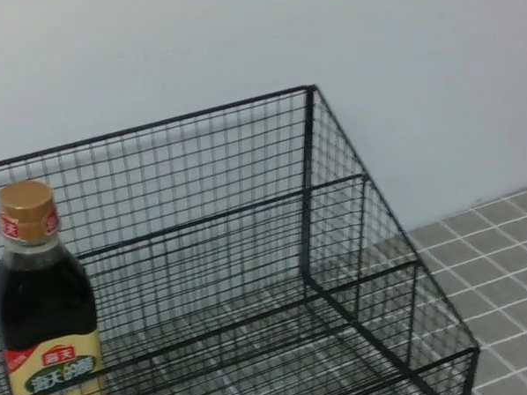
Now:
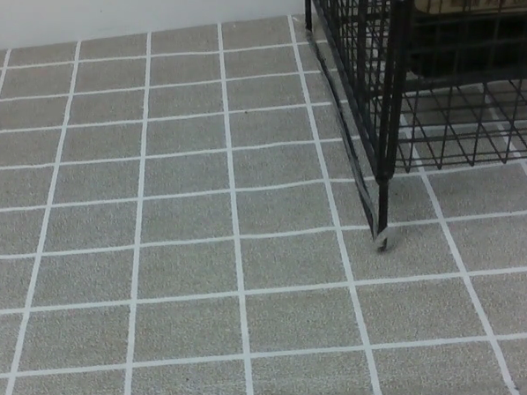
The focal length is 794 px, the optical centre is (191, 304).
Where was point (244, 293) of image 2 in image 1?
out of view
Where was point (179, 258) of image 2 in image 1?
out of view
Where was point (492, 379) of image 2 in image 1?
out of view
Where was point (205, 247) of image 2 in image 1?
out of view
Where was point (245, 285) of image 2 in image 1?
out of view
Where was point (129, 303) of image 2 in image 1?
out of view
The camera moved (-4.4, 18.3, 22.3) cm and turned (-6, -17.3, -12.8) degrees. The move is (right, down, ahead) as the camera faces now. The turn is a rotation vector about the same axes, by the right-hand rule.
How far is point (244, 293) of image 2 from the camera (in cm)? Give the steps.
Same point in image 1: out of view, so can't triangulate
Depth by eye ≈ 36.8 cm
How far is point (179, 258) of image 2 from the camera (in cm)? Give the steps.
Same point in image 1: out of view, so can't triangulate
Depth by eye ≈ 39.1 cm
